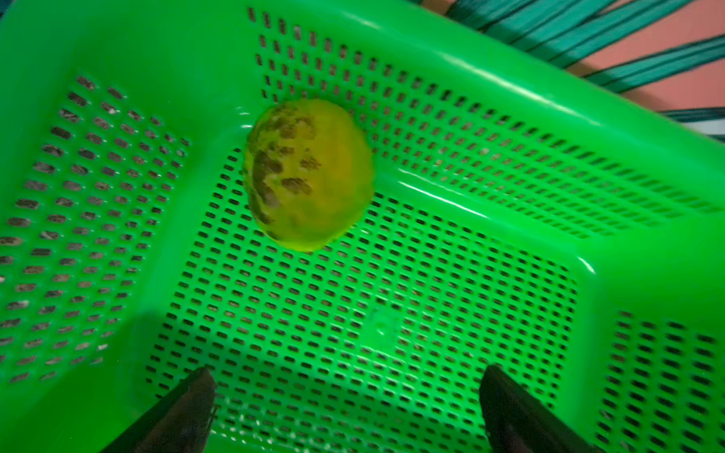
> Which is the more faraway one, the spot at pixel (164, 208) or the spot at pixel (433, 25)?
It would be the spot at pixel (164, 208).
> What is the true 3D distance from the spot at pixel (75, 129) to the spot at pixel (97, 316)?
My estimate is 9.5 cm.
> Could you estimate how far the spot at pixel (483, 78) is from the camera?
Around 11.8 cm.
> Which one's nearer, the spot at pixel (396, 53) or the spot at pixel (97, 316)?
Going with the spot at pixel (396, 53).
